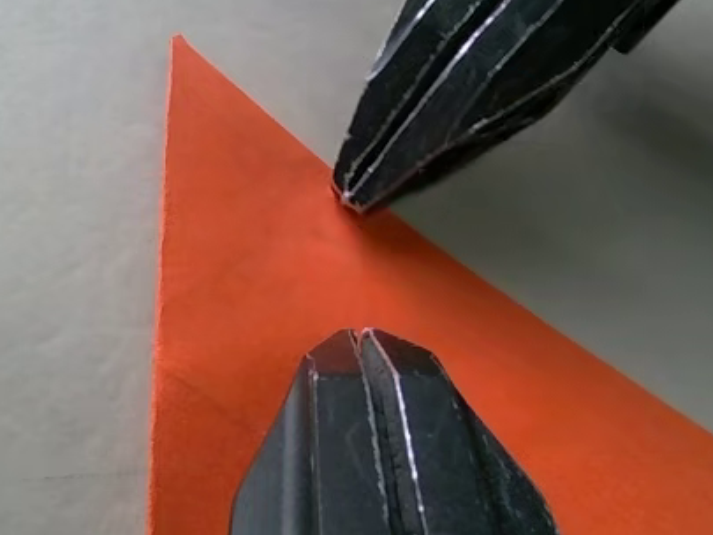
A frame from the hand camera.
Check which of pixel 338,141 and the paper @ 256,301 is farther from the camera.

That's pixel 338,141.

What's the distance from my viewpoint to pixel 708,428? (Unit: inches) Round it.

It's about 4 in away.

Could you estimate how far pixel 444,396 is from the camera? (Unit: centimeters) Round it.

Somewhere near 7 cm.

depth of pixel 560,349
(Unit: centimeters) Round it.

Around 11 cm.

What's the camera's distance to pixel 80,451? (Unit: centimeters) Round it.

The depth is 9 cm.

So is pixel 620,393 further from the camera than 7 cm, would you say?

Yes.

